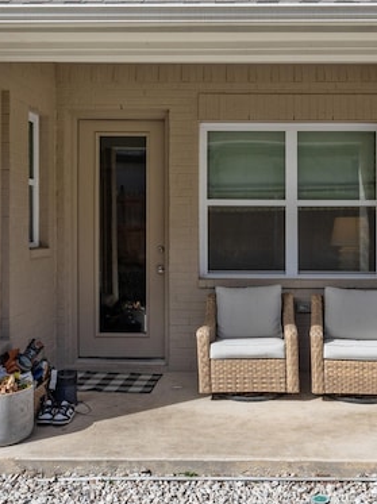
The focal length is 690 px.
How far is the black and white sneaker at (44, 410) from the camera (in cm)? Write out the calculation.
Opposite edges: (48, 398), (42, 425)
Actual size parallel to the image plane ≈ 21.2 cm
Apparent size = √((48 − 42)² + (425 − 398)²) = 28 px
Depth = focal length × actual size ÷ apparent size = 690 × 21.2 ÷ 28 = 522.4 cm
